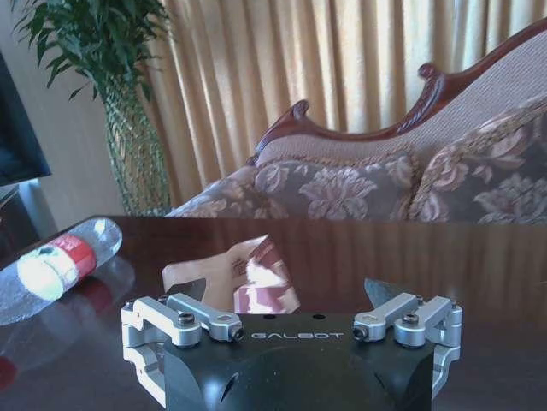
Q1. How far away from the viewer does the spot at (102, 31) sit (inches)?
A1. 64.9 inches.

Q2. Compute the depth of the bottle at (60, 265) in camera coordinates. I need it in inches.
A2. 15.3 inches.

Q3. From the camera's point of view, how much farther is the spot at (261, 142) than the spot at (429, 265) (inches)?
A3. 56.7 inches.

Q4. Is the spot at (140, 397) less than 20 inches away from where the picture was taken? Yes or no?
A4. Yes.

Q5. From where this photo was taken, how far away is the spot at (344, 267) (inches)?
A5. 14.1 inches.

